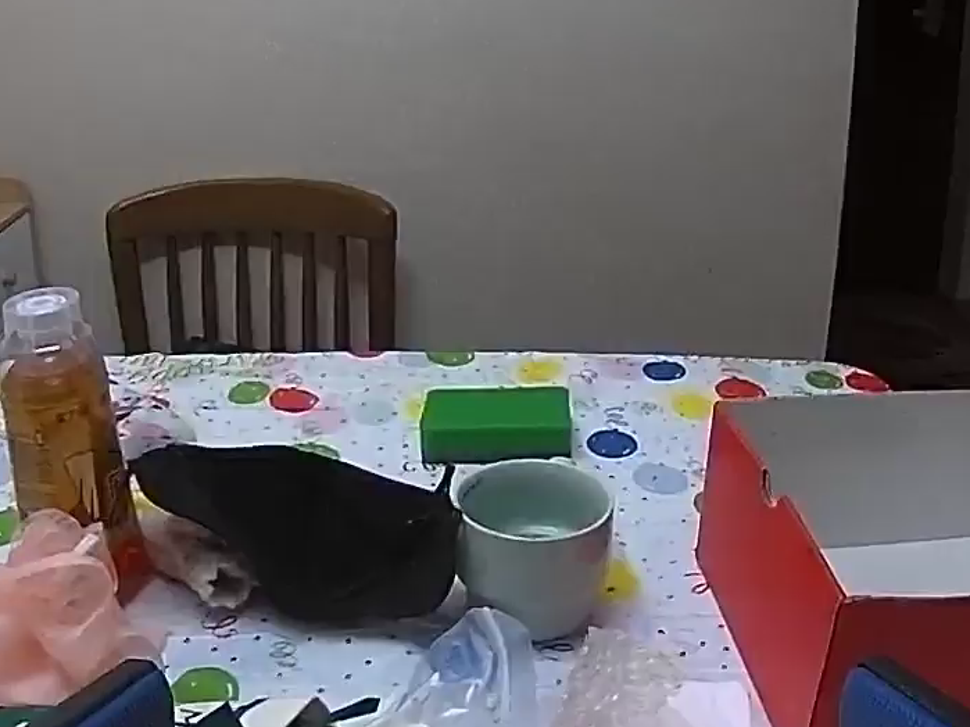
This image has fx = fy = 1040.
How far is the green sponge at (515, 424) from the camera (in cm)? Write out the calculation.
True size ≈ 10.2 cm
Edges: (420, 426), (570, 423)
Apparent size = √((570 − 420)² + (426 − 423)²) = 150 px
Depth = focal length × true size / apparent size = 1040 × 10.2 / 150 = 70.7 cm
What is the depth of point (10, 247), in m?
1.303
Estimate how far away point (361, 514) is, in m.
0.565
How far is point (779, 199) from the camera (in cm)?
153.3
